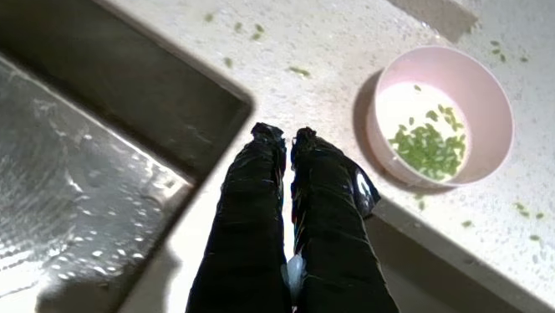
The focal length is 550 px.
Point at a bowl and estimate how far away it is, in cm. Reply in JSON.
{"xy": [438, 90], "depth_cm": 50.3}
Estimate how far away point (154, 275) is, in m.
0.402
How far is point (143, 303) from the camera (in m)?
0.395
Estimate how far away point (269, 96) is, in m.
0.471
